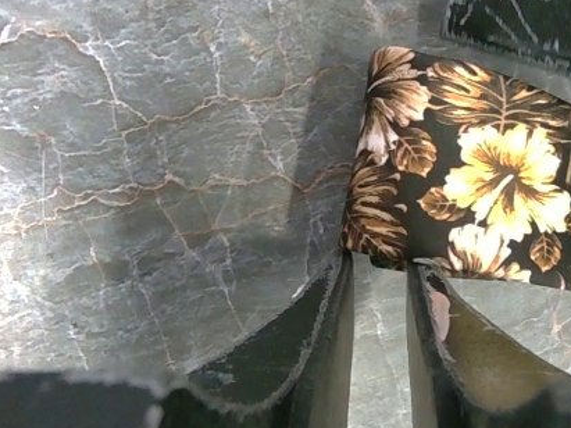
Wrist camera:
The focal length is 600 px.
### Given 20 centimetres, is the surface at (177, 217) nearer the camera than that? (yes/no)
yes

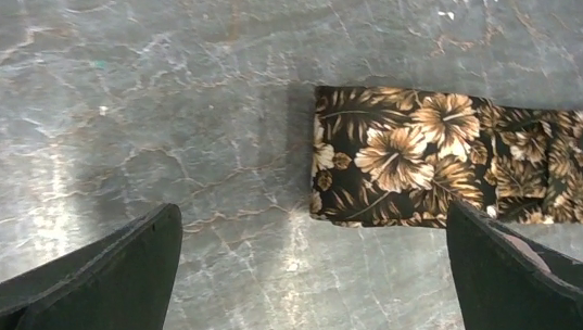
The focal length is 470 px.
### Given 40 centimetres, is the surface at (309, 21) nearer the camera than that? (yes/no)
yes

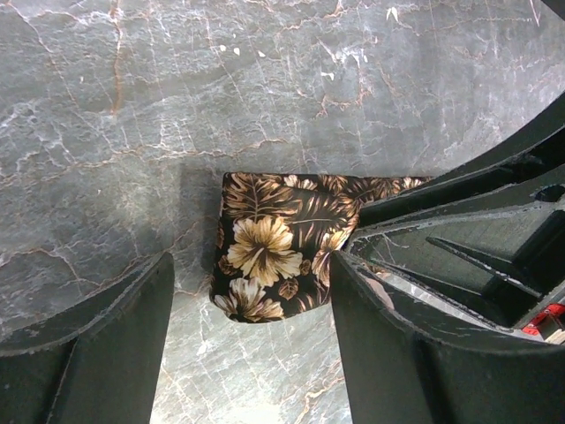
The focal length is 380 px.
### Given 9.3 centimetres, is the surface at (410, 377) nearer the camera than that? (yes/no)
yes

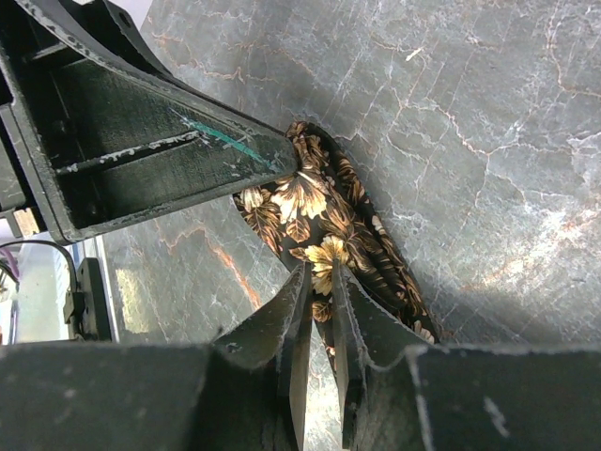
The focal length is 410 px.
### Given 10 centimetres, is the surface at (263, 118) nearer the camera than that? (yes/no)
no

